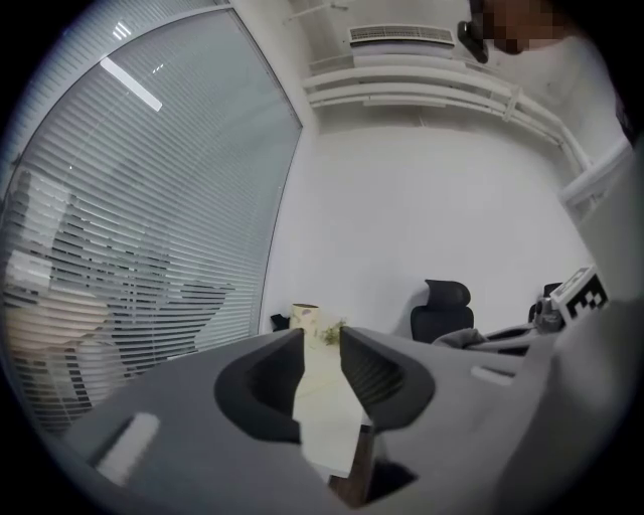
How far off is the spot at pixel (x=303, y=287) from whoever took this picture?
~39.1 inches
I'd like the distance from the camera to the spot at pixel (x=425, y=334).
~22.7 inches
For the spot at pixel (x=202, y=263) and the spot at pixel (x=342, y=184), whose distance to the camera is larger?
the spot at pixel (x=342, y=184)
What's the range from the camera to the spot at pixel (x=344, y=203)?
~40.2 inches
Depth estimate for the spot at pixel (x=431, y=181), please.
~34.2 inches
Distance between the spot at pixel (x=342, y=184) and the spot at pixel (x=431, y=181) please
~25.3 inches
